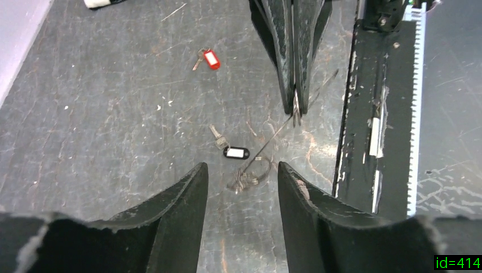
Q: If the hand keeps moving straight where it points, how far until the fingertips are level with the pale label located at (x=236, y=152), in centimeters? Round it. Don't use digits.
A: Eighteen centimetres.
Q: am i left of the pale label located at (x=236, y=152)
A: No.
